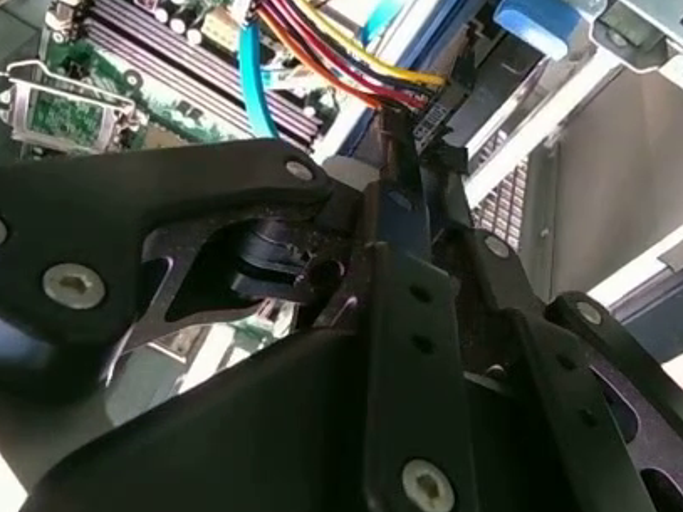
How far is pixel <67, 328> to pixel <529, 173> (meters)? 0.269 metres
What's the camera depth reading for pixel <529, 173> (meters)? 0.307 metres
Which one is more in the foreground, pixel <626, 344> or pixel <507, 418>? pixel <507, 418>
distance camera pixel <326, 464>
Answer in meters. 0.071 metres
